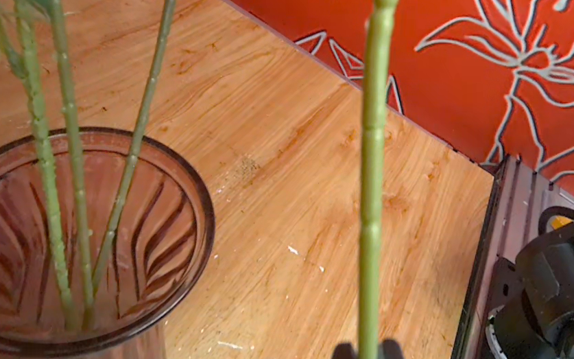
Give me the range from the camera to pixel (x=524, y=47).
Approx. 0.604 m
Of pixel (x=498, y=106) and pixel (x=548, y=40), which is a longer way from the camera?
Pixel (x=498, y=106)
Next: pixel (x=162, y=274) or pixel (x=311, y=255), which is closer to the camera?
Pixel (x=162, y=274)
Quick check: how far is pixel (x=524, y=47) from pixel (x=311, y=255)?
Approx. 0.415 m
Which is the more distant of pixel (x=442, y=255) and pixel (x=293, y=296)?
Pixel (x=442, y=255)
distance pixel (x=162, y=274) and pixel (x=498, y=106)
Approx. 0.610 m
In the actual world, pixel (x=293, y=296) is how far from pixel (x=442, y=255)?
Approx. 0.193 m
